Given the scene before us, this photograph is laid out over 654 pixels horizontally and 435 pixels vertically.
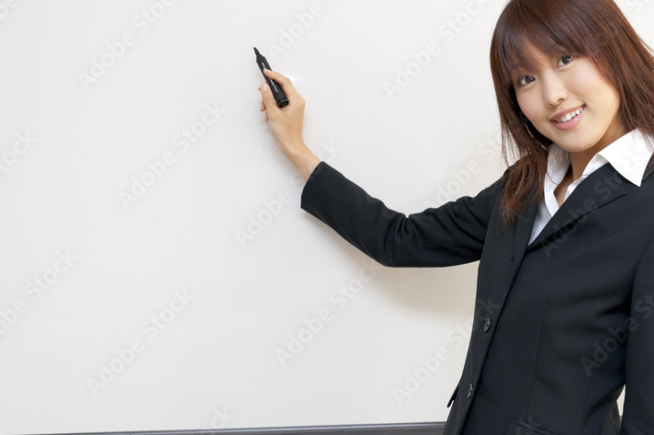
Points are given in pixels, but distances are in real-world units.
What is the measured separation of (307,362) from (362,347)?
0.11 meters

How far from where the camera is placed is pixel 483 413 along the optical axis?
0.87 meters

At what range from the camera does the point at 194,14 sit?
1.12 metres

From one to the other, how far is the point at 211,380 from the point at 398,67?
67 centimetres

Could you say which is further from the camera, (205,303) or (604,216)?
(205,303)

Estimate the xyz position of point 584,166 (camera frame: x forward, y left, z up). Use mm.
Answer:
(852, -367, 72)

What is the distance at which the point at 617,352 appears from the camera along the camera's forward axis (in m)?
0.76

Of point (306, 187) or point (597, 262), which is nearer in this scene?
point (597, 262)

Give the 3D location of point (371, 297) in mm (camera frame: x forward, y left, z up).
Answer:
(1169, -85, -150)

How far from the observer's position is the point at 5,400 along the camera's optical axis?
1.16 m

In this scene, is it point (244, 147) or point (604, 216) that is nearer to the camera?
point (604, 216)

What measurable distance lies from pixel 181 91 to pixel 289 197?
0.90ft

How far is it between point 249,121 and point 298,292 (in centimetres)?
33

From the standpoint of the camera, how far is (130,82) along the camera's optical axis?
3.71ft

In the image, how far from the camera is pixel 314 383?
117 centimetres

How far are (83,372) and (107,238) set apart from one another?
24 centimetres

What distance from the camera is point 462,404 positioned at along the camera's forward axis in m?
0.89

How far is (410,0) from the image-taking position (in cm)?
112

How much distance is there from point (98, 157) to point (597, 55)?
0.85 metres

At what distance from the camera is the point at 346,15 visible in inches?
44.0

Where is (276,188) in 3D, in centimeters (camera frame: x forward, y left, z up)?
(115, 9, 5)
